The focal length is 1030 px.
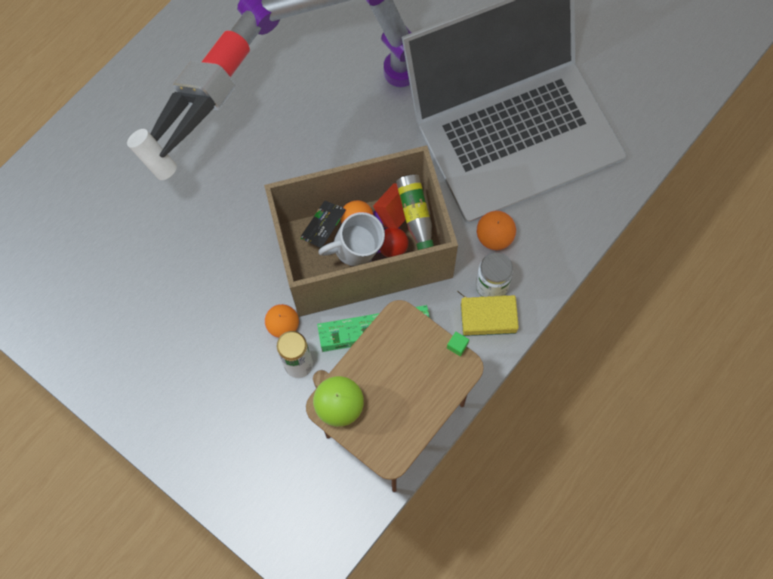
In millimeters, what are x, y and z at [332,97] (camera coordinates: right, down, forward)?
(-109, -386, 2071)

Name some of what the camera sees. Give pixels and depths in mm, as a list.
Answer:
- mug (357, 240): 1848 mm
- jar (494, 275): 1837 mm

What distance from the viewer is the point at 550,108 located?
2043 millimetres

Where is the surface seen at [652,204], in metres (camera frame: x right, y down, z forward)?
(0.719, -0.229, 2.782)

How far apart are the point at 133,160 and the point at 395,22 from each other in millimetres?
590

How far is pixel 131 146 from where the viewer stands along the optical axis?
5.460ft

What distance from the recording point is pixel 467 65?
1.975 metres

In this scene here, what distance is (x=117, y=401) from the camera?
1875 millimetres

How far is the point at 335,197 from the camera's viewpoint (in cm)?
193.4

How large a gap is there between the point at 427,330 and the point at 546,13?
2.334ft

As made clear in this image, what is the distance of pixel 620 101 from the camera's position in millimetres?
2061

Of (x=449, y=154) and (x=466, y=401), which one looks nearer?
(x=466, y=401)

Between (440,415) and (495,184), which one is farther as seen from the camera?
(495,184)

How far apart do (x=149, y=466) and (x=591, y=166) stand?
3.300 ft

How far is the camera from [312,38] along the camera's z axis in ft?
6.942

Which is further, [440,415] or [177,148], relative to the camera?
[177,148]

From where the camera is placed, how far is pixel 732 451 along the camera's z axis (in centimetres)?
256.5

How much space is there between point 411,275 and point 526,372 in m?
0.864
